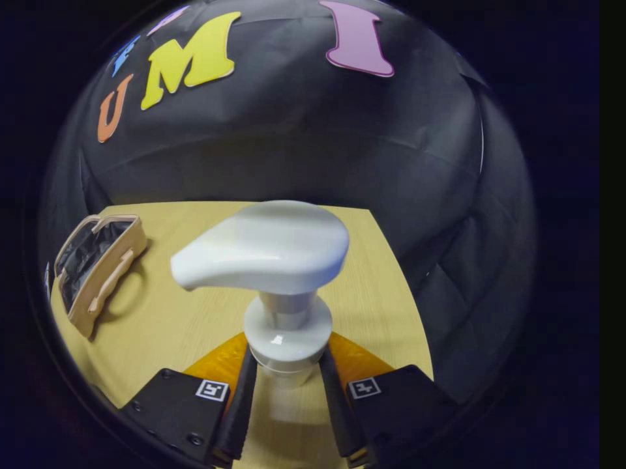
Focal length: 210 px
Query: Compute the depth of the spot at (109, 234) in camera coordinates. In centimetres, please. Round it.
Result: Maybe 32 cm.
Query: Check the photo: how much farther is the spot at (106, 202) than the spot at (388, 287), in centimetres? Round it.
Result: By about 16 cm.
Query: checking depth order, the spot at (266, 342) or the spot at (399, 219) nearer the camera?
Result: Pretty sure it's the spot at (266, 342).
